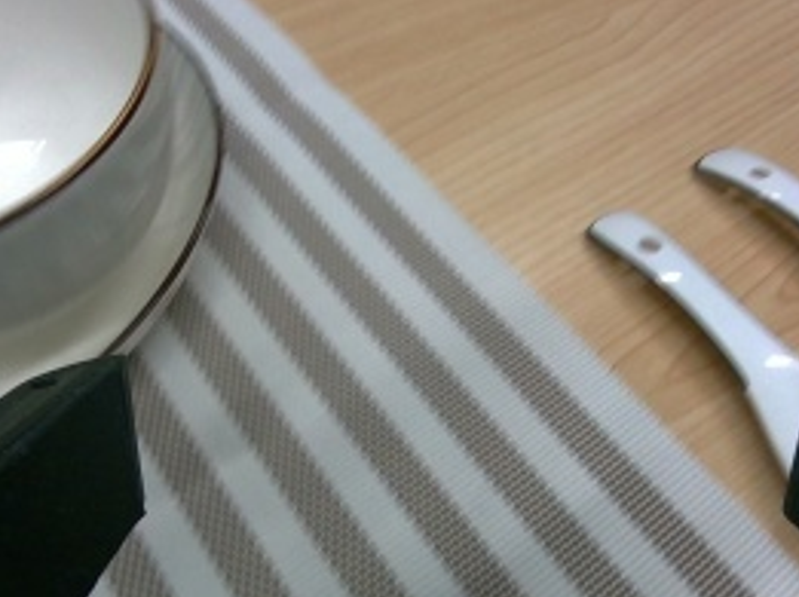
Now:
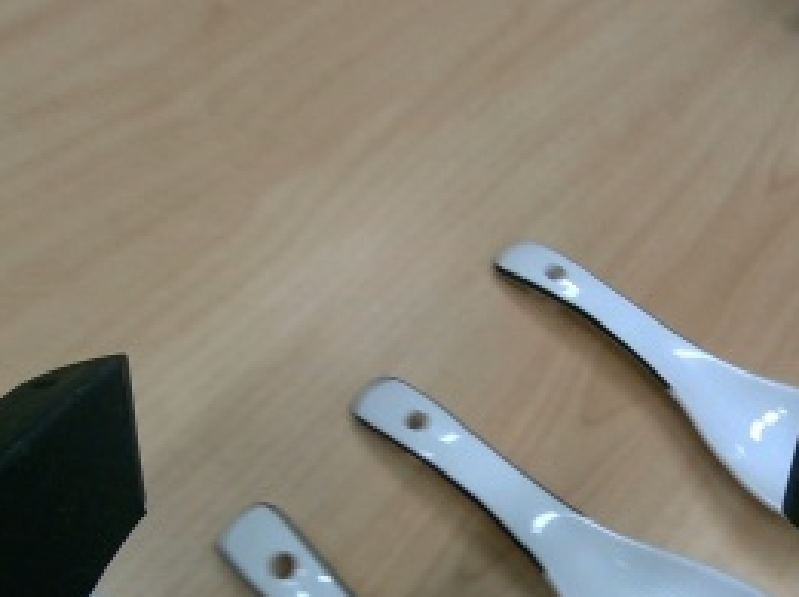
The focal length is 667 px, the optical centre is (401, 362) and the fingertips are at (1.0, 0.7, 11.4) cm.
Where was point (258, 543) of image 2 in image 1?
[628, 230]
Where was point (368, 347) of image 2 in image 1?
[705, 129]
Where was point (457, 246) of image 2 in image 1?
[784, 72]
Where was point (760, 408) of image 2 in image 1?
out of view
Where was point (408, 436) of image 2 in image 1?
[755, 182]
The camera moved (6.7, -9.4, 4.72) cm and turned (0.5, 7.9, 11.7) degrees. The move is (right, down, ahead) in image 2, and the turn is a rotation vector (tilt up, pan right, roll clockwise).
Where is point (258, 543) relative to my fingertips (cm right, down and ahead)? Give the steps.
Same point in image 1: (628, 230)
Lens distortion: small
Corrected for the turn = (628, 230) rotated by (-0.5, -7.9, -11.7) degrees = (500, 208)
Parallax in y = 208 - 543 = -335 px
Pixels from centre = 208 - 362 = -154 px
Depth = (focal length · move down - pixels from centre · move ahead) / parallax = (667 · (-9.4) - (-154) · 4.72) / (-335) = (-6269.8 - (-726.88)) / (-335) = -5542.92 / (-335) = 16.5 cm
Right of the camera = (x - centre x) · depth / focal length = (258 - 401) · 16.5 / 667 = -3.5 cm
Down from the camera = (y - centre y) · depth / focal length = (543 - 362) · 16.5 / 667 = 4.5 cm
From the fingertips = (right, down, depth) - fingertips = (-3.5, 4.5, 16.5) - (1.0, 0.7, 11.4) = (-4.5, 3.8, 5.1) cm
Between the fingers? no
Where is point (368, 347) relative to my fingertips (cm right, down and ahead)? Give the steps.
Same point in image 1: (705, 129)
Lens distortion: small
Corrected for the turn = (705, 129) rotated by (-0.5, -7.9, -11.7) degrees = (550, 101)
Parallax in y = 101 - 347 = -246 px
Pixels from centre = 101 - 362 = -261 px
Depth = (focal length · move down - pixels from centre · move ahead) / parallax = (667 · (-9.4) - (-261) · 4.72) / (-246) = (-6269.8 - (-1231.92)) / (-246) = -5037.88 / (-246) = 20.5 cm
Right of the camera = (x - centre x) · depth / focal length = (368 - 401) · 20.5 / 667 = -1.0 cm
Down from the camera = (y - centre y) · depth / focal length = (347 - 362) · 20.5 / 667 = -0.5 cm
From the fingertips = (right, down, depth) - fingertips = (-1.0, -0.5, 20.5) - (1.0, 0.7, 11.4) = (-2.0, -1.2, 9.1) cm
Between the fingers? no
